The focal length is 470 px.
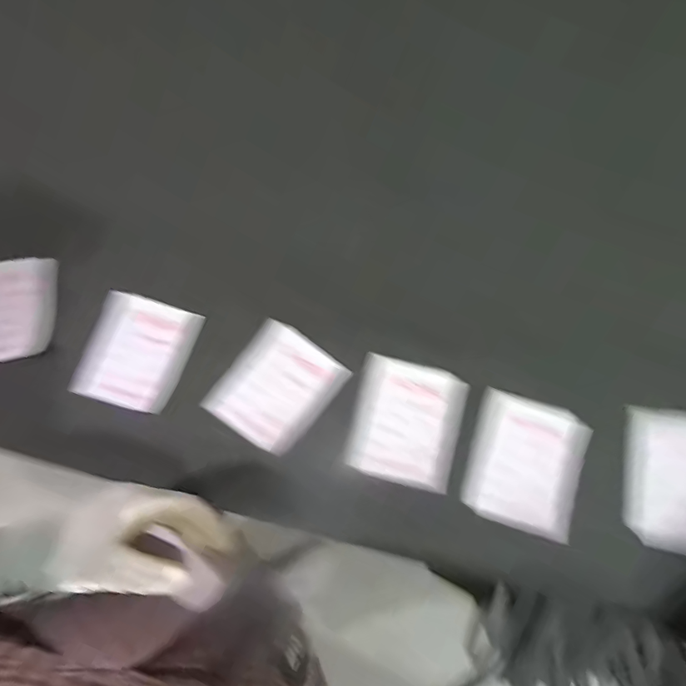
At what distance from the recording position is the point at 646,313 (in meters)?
0.472

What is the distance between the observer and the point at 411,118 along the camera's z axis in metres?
0.519

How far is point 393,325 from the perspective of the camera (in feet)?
1.863

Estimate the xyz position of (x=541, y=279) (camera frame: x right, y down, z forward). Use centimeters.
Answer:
(20.8, -6.4, 53.0)

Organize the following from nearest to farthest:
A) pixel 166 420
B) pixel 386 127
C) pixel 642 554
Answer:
pixel 642 554, pixel 166 420, pixel 386 127

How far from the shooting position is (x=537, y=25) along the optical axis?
1.604ft

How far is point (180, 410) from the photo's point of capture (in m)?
0.479

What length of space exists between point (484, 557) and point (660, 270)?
32.3 centimetres

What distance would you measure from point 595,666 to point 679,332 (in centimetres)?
117.2

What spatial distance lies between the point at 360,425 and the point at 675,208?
34.8cm

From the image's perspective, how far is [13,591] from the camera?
26.7 cm

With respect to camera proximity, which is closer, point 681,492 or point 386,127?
point 681,492

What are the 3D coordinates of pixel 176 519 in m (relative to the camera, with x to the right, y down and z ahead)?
(-0.123, 0.130, 0.325)

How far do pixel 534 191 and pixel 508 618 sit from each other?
110.2 cm

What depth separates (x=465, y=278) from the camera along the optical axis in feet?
1.825

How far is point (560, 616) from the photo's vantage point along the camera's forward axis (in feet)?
3.895

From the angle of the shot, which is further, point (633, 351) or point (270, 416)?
point (633, 351)

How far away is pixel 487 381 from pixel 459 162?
0.778ft

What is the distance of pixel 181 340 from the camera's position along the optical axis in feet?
1.464

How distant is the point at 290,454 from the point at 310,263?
0.220m

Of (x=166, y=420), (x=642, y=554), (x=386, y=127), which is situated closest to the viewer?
(x=642, y=554)

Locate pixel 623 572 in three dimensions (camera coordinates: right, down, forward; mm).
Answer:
(236, 196, 402)
